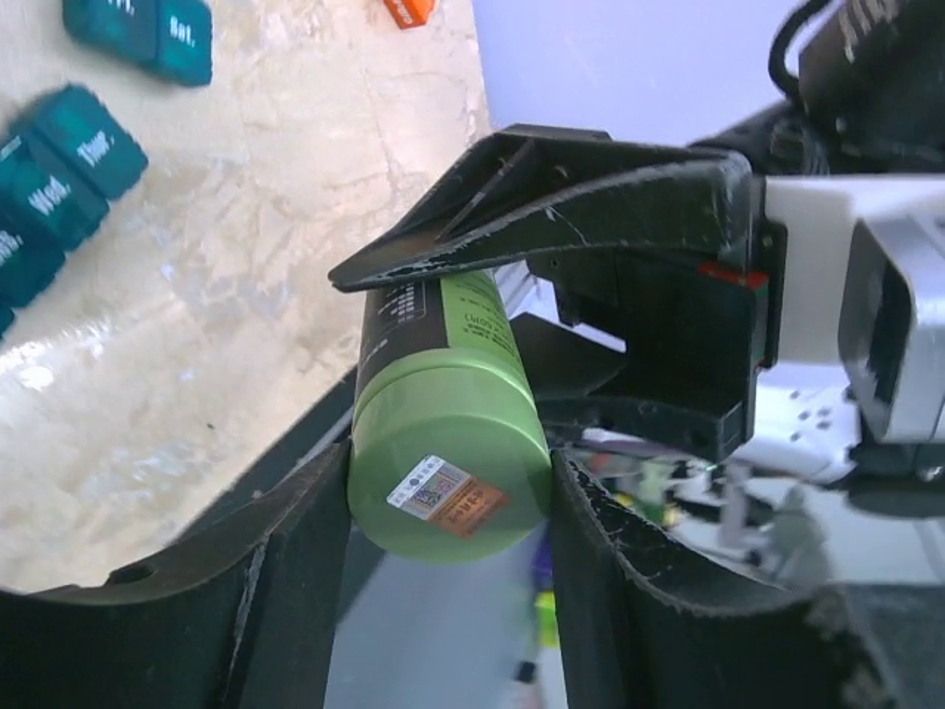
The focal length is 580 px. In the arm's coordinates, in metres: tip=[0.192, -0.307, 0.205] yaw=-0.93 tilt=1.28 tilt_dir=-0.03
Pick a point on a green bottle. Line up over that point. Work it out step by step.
Green bottle: pixel (451, 464)
Going straight down, the gripper lands at: (22, 420)
Offset right in the image ≈ -0.018 m (measured in the arm's xy plane; from this camera angle, the point appears right of the landing spot)
Offset up in the image ≈ 0.001 m
Image right, in the arm's axes = (cos(yaw), sin(yaw)) = (cos(-0.93), sin(-0.93)) = (0.598, -0.802)
Image up, in the arm's axes = (-sin(yaw), cos(yaw)) = (0.802, 0.598)
Move = offset right × image right + offset up × image up = -0.018 × (0.598, -0.802) + 0.001 × (0.802, 0.598) = (-0.010, 0.015) m
Goal = tip + move = (0.192, -0.307) + (-0.010, 0.015) = (0.182, -0.292) m
Length of the move = √((-0.010)² + 0.015²) = 0.018 m
Lined up before moving (within 0.02 m)? 0.018 < 0.02, so yes
